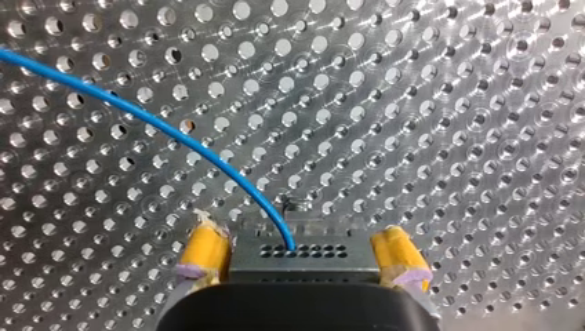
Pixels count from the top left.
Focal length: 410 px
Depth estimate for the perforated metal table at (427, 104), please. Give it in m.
Depth: 0.241 m.
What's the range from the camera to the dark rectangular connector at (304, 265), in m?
0.114 m.
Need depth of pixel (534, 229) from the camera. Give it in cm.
Looks like 27.4 cm.
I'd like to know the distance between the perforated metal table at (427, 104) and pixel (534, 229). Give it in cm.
About 11.6 cm, straight-line.
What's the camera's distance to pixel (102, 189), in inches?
Estimated at 10.2 in.
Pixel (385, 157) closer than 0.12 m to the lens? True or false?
False
